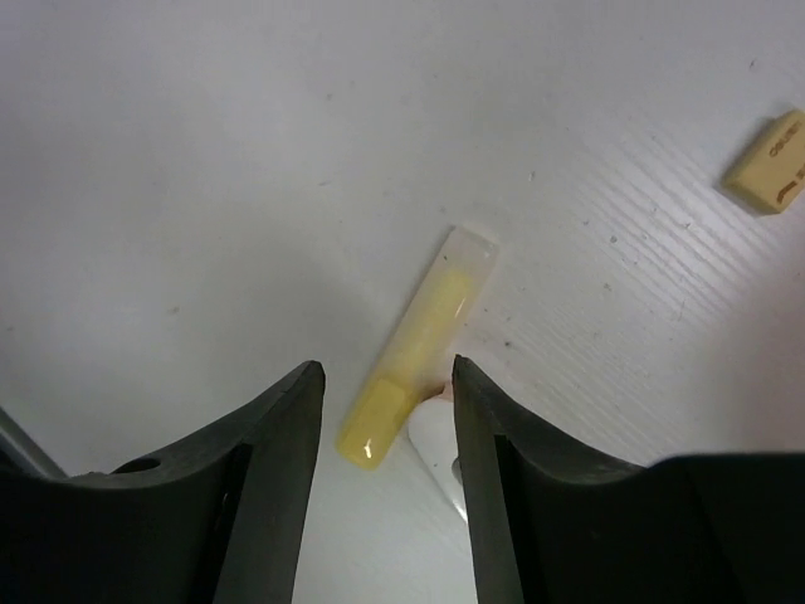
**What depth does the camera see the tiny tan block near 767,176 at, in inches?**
7.3 inches

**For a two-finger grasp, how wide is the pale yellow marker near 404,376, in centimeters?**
2.4 centimeters

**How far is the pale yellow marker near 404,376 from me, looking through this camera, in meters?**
0.217 meters

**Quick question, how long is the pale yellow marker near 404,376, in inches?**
4.5 inches

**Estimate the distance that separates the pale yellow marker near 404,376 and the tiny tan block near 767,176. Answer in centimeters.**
16.1 centimeters

